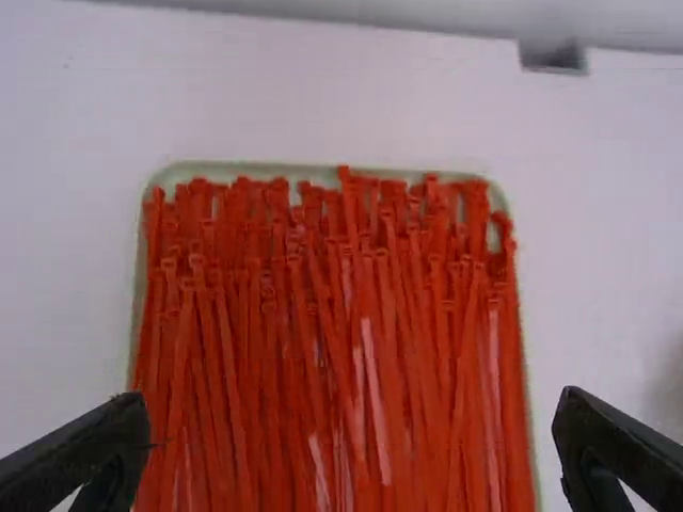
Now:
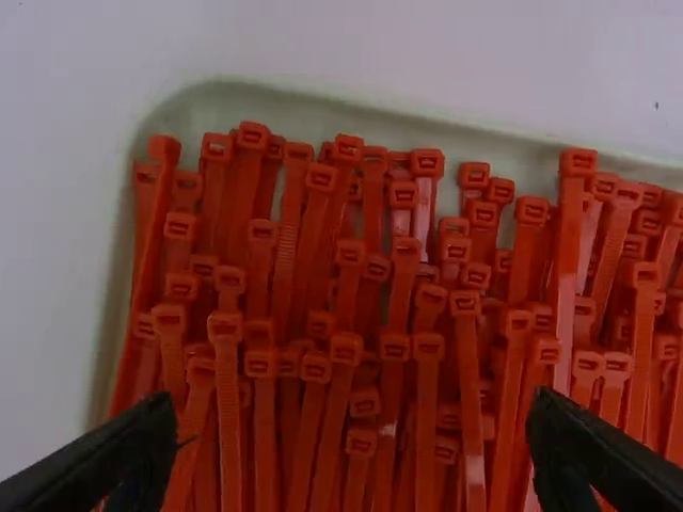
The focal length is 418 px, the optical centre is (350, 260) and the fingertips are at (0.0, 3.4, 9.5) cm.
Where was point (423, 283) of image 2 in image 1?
[288, 234]
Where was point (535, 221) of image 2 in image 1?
[332, 200]
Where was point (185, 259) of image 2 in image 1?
[172, 239]
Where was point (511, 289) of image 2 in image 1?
[330, 231]
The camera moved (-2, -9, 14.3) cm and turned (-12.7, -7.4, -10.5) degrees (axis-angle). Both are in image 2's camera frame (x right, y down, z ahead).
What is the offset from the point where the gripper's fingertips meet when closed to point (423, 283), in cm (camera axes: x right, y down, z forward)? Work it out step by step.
Match in image 1: (288, 234)
Lens distortion: small
Corrected for the turn = (288, 234) rotated by (12.7, 7.4, 10.5) degrees = (356, 133)
Disparity in y = 133 - 283 = -150 px
Pixels from centre = 133 - 260 = -127 px
Depth = (focal length · move down - pixels from centre · move ahead) / disparity = (418 · (-9) - (-127) · 14.3) / (-150) = (-3762 - (-1816.1)) / (-150) = -1945.9 / (-150) = 13.0 cm
Right of the camera = (x - centre x) · depth / focal length = (423 - 350) · 13.0 / 418 = 2.3 cm
Down from the camera = (y - centre y) · depth / focal length = (283 - 260) · 13.0 / 418 = 0.7 cm
Offset = (right, down, depth) - fingertips = (2.3, 0.7, 13.0) - (0.0, 3.4, 9.5) = (2.3, -2.7, 3.5) cm
Is that point where the fingertips would close? no
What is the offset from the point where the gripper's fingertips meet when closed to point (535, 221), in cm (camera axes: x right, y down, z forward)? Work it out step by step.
Match in image 1: (332, 200)
Lens distortion: small
Corrected for the turn = (332, 200) rotated by (12.7, 7.4, 10.5) degrees = (407, 103)
Disparity in x = 407 - 535 = -128 px
Pixels from centre = 407 - 350 = 57 px
Depth = (focal length · move right - pixels from centre · move ahead) / disparity = (418 · (-2) - 57 · 14.3) / (-128) = (-836 - 815.1) / (-128) = -1651.1 / (-128) = 12.9 cm
Right of the camera = (x - centre x) · depth / focal length = (535 - 350) · 12.9 / 418 = 5.7 cm
Down from the camera = (y - centre y) · depth / focal length = (221 - 260) · 12.9 / 418 = -1.2 cm
Offset = (right, down, depth) - fingertips = (5.7, -1.2, 12.9) - (0.0, 3.4, 9.5) = (5.7, -4.6, 3.4) cm
Is that point where the fingertips would close? no
